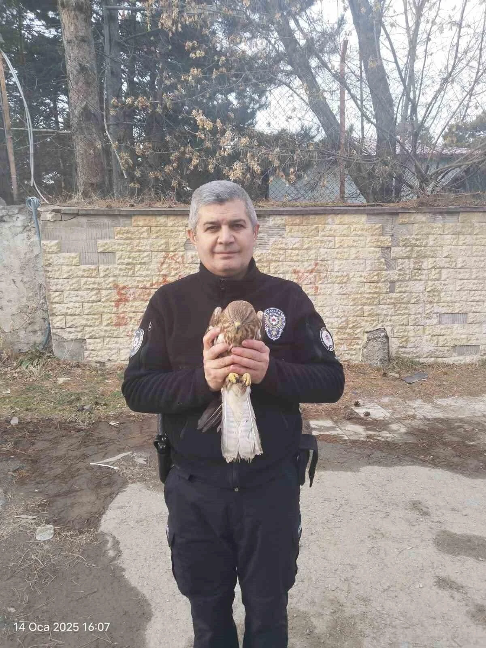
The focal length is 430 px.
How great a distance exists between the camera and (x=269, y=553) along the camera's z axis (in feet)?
5.35

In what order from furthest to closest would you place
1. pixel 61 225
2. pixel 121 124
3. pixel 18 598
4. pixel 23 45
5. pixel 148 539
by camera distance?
pixel 23 45 > pixel 121 124 > pixel 61 225 > pixel 148 539 > pixel 18 598

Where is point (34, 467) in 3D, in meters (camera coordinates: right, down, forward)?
(-1.91, 1.31, 3.90)

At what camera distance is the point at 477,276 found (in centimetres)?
659

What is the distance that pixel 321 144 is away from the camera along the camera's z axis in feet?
22.5

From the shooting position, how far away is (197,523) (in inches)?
64.9

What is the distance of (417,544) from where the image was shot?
2904 millimetres

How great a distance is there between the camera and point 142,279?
620cm

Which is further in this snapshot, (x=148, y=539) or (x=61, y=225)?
(x=61, y=225)

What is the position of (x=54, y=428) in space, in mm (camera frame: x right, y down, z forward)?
(-2071, 1150, 4691)

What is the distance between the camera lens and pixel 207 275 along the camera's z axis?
1732 mm

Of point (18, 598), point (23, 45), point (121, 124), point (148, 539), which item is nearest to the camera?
point (18, 598)

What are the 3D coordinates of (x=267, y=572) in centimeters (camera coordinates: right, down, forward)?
(9, 96, 164)

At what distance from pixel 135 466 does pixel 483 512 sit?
9.57 ft

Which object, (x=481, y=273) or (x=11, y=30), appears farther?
(x=11, y=30)

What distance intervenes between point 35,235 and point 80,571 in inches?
196

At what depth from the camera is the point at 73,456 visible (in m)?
4.11

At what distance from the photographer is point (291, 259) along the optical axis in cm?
630

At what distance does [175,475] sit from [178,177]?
644cm

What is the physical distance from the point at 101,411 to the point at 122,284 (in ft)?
6.33

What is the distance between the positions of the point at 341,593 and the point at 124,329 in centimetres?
473

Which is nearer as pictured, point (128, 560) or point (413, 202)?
point (128, 560)

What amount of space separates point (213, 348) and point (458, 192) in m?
6.84
